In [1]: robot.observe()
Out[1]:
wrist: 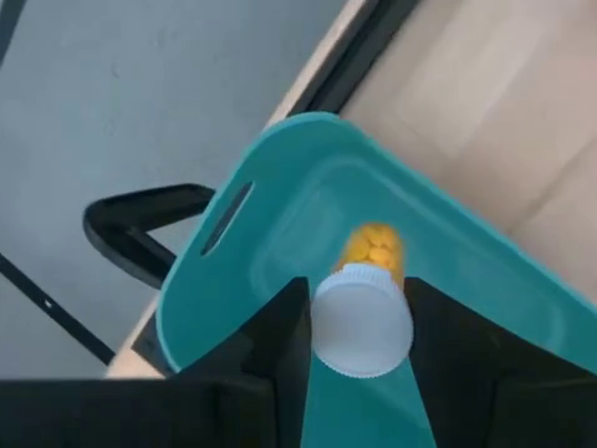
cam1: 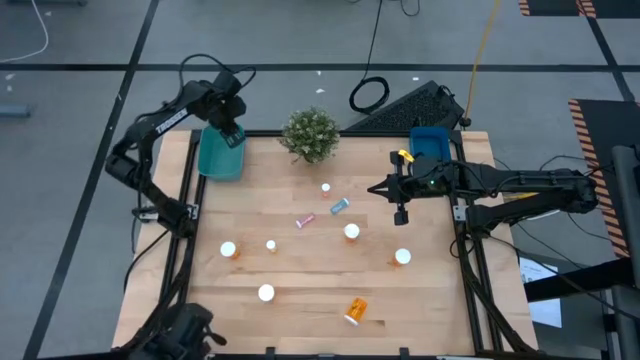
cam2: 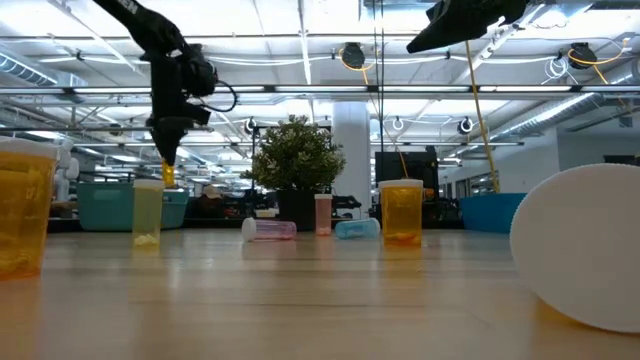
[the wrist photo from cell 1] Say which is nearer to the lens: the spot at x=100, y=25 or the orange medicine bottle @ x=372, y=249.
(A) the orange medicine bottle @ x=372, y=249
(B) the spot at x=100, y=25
(A)
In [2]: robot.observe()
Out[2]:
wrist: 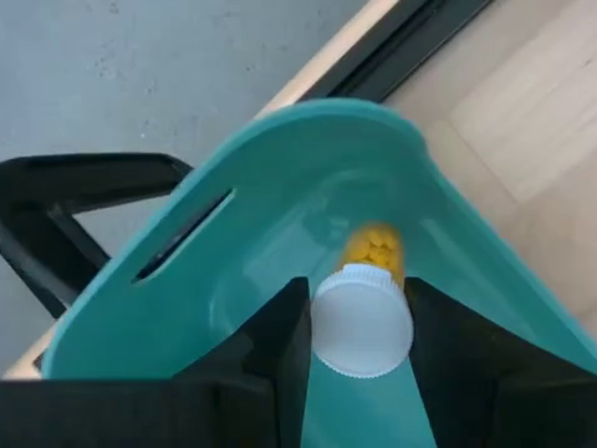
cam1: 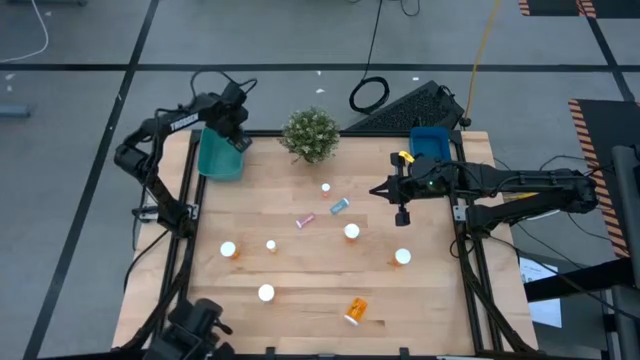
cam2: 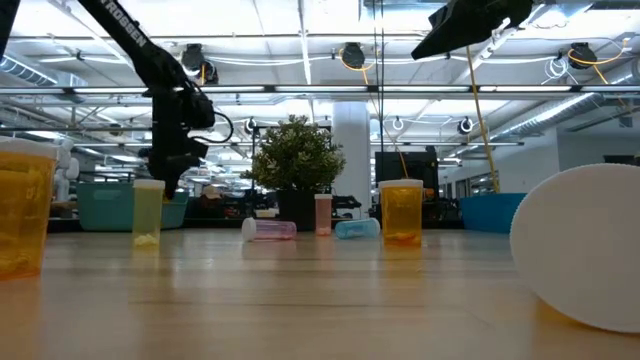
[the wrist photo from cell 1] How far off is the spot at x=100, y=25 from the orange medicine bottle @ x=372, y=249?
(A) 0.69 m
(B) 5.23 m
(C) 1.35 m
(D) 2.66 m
(C)
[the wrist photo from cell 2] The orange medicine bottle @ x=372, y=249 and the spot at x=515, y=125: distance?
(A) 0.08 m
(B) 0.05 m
(A)
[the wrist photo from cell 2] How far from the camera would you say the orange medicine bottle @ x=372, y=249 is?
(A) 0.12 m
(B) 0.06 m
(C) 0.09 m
(A)
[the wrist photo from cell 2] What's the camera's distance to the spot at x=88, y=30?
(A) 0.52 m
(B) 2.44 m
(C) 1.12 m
(C)
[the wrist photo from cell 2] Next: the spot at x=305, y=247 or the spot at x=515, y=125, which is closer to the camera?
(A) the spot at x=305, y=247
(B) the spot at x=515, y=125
(B)
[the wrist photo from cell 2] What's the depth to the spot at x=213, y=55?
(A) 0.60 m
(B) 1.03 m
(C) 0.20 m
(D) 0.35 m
(B)
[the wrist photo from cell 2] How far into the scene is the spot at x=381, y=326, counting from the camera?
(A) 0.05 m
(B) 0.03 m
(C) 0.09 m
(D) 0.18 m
(C)
